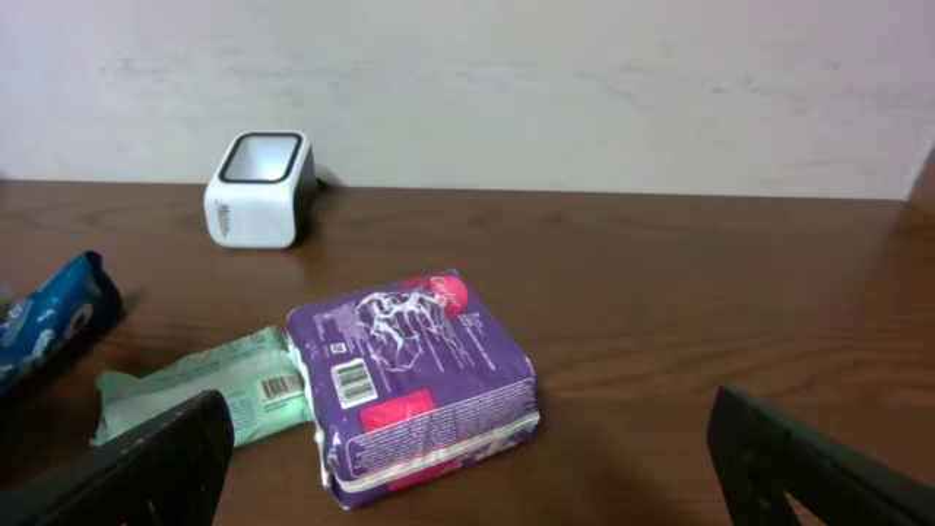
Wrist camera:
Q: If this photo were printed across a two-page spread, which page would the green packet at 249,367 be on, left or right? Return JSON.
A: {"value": "left"}
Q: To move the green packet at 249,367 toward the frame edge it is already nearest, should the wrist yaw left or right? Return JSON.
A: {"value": "right"}
